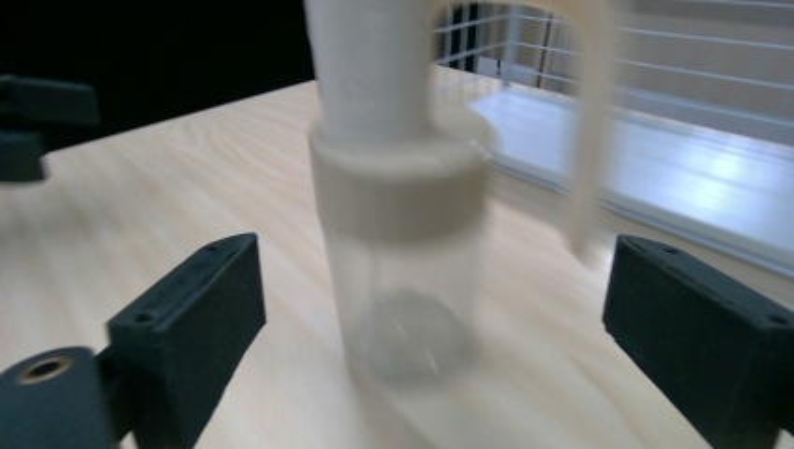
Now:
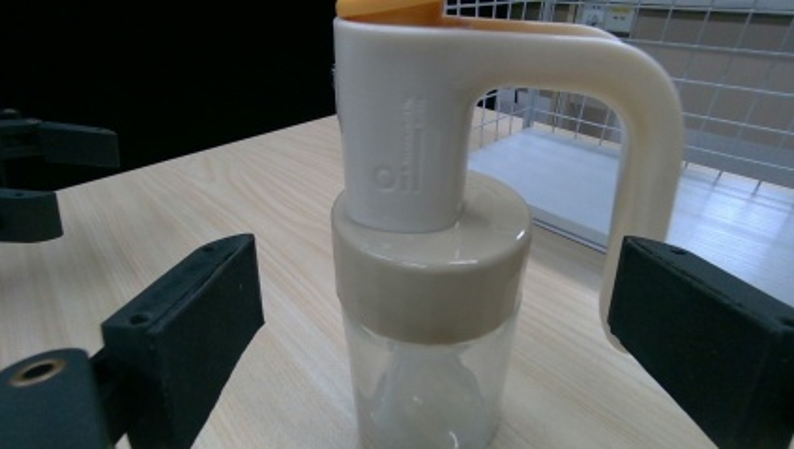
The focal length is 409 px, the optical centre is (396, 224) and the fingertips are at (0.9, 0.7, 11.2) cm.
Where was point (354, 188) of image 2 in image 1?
[328, 103]
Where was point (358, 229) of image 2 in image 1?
[333, 144]
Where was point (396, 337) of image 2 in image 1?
[372, 242]
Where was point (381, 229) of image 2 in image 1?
[353, 142]
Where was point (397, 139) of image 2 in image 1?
[362, 50]
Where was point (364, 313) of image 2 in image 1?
[342, 222]
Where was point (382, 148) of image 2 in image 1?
[350, 60]
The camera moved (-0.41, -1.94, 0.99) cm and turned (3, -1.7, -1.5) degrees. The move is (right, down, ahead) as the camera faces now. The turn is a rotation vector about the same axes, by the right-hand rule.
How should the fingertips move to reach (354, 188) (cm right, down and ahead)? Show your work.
In image 1: (328, 103)
Lens distortion: small
Corrected for the turn = (328, 103) rotated by (-3, 1.7, 1.5) degrees = (344, 125)
Disparity in y = 125 - 188 = -63 px
Pixels from centre = 125 - 224 = -99 px
Depth = (focal length × move down - pixels from centre × move ahead) / disparity = (409 × (-1.94) - (-99) × 0.99) / (-63) = (-793.46 - (-98.01)) / (-63) = -695.45 / (-63) = 11.0 cm
Right of the camera = (x - centre x) × depth / focal length = (354 - 396) × 11.0 / 409 = -1.1 cm
Down from the camera = (y - centre y) × depth / focal length = (188 - 224) × 11.0 / 409 = -1.0 cm
From the fingertips = (right, down, depth) - fingertips = (-1.1, -1.0, 11.0) - (0.9, 0.7, 11.2) = (-2.0, -1.7, -0.2) cm
Is that point where the fingertips would close? maybe
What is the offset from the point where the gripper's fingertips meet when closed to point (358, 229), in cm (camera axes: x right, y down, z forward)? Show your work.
In image 1: (333, 144)
Lens distortion: small
Corrected for the turn = (333, 144) rotated by (-3, 1.7, 1.5) degrees = (348, 165)
Disparity in y = 165 - 229 = -64 px
Pixels from centre = 165 - 224 = -59 px
Depth = (focal length × move down - pixels from centre × move ahead) / disparity = (409 × (-1.94) - (-59) × 0.99) / (-64) = (-793.46 - (-58.41)) / (-64) = -735.05 / (-64) = 11.5 cm
Right of the camera = (x - centre x) × depth / focal length = (358 - 396) × 11.5 / 409 = -1.1 cm
Down from the camera = (y - centre y) × depth / focal length = (229 - 224) × 11.5 / 409 = 0.1 cm
From the fingertips = (right, down, depth) - fingertips = (-1.1, 0.1, 11.5) - (0.9, 0.7, 11.2) = (-2.0, -0.6, 0.3) cm
Is that point where the fingertips would close? yes
